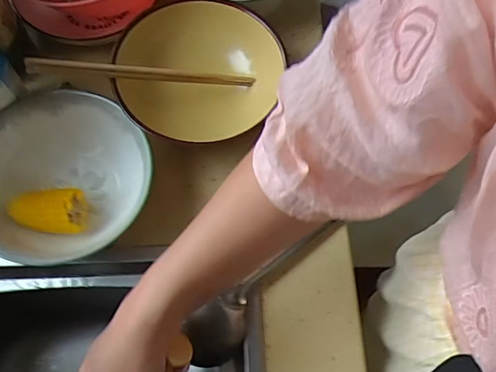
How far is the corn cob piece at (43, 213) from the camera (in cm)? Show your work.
Endpoints: (6, 210), (88, 210)
Physical size ≈ 8.0 cm
Apparent size = 88 - 6 = 82 px
Focal length ≈ 460 px
Distance = focal length × physical size / apparent size = 460 × 8.0 / 82 = 44.9 cm
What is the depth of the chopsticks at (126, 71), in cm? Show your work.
Endpoints: (25, 65), (255, 80)
Physical size ≈ 23.4 cm
Apparent size = √((255 - 25)² + (80 - 65)²) = 230 px
Distance = focal length × physical size / apparent size = 460 × 23.4 / 230 = 46.8 cm
